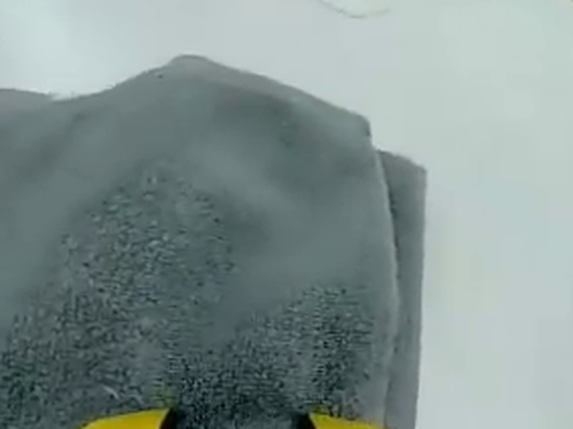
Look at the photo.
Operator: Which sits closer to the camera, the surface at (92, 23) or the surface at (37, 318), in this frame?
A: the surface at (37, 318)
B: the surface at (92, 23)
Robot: A
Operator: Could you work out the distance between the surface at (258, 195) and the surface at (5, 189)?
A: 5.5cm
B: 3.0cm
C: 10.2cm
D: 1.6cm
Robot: C
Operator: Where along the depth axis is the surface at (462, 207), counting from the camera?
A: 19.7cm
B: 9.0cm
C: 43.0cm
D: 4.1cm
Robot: A
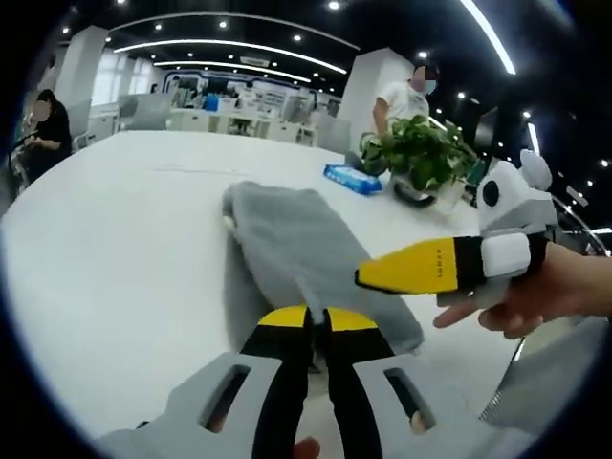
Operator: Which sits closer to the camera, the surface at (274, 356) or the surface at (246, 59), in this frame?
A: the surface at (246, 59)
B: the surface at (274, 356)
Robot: B
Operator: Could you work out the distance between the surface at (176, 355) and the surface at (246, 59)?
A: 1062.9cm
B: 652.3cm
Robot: B
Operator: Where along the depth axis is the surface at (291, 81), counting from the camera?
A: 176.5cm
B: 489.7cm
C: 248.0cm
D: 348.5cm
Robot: B
